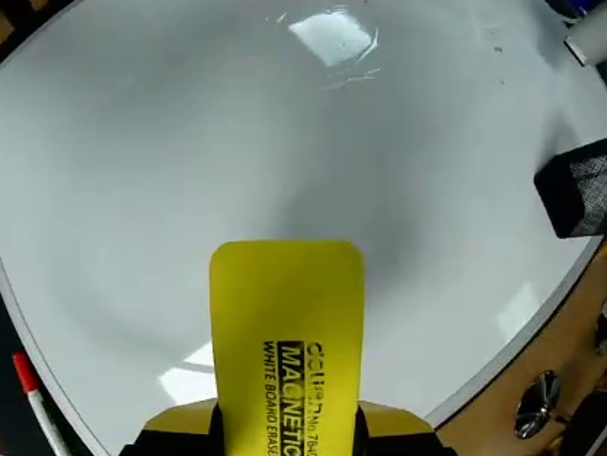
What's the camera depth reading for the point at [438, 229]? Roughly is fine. Roughly 9 inches
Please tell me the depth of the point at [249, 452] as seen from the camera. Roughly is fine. Roughly 3 inches
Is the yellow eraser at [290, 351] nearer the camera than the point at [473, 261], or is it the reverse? The yellow eraser at [290, 351]
